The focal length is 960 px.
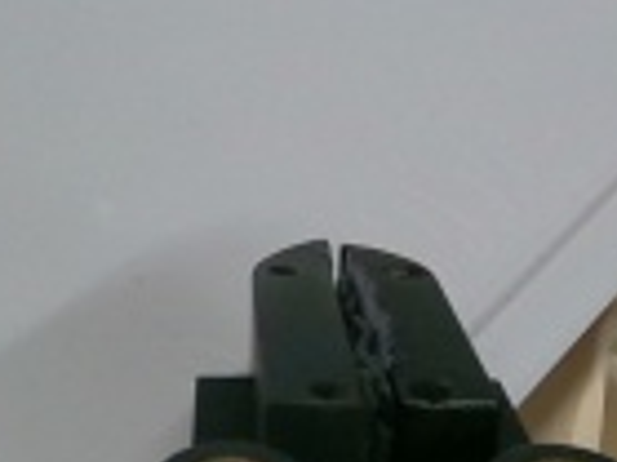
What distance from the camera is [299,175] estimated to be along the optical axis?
0.405 feet

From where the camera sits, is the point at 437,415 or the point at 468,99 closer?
the point at 437,415

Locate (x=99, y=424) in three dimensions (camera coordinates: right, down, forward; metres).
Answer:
(-0.023, 0.021, 0.101)

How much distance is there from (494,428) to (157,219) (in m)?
0.053

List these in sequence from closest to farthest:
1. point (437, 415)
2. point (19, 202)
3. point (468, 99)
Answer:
point (437, 415) < point (19, 202) < point (468, 99)

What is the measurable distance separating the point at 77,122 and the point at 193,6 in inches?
0.96

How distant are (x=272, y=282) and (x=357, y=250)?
0.011 m

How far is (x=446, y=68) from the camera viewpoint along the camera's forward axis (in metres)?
0.137

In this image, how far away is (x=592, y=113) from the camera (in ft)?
0.459

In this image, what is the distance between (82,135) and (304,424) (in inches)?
2.23

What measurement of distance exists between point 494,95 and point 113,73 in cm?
5.2

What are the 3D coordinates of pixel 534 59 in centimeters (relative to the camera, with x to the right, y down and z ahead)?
(3.2, -2.4, 14.2)

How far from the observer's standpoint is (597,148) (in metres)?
0.137

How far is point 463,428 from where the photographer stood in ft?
0.256

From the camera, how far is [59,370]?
104 mm

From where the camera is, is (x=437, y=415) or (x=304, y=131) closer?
(x=437, y=415)

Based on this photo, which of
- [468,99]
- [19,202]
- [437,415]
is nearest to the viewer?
[437,415]

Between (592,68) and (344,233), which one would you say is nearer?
(344,233)

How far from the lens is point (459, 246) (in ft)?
0.408

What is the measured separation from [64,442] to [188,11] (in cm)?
6.1

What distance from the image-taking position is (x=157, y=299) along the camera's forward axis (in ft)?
0.353

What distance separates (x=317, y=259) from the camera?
100mm

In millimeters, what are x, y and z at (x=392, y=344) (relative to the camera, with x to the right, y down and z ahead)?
(7, 10, 86)
